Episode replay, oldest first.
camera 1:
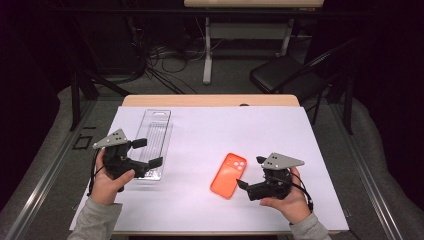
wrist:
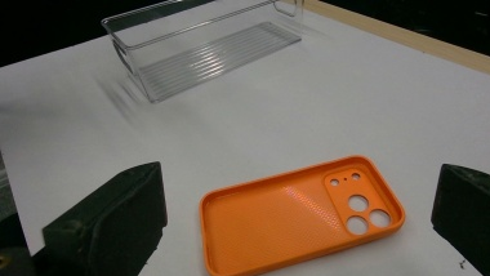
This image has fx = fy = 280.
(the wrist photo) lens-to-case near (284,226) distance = 223 millimetres
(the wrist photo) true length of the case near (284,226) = 156 millimetres
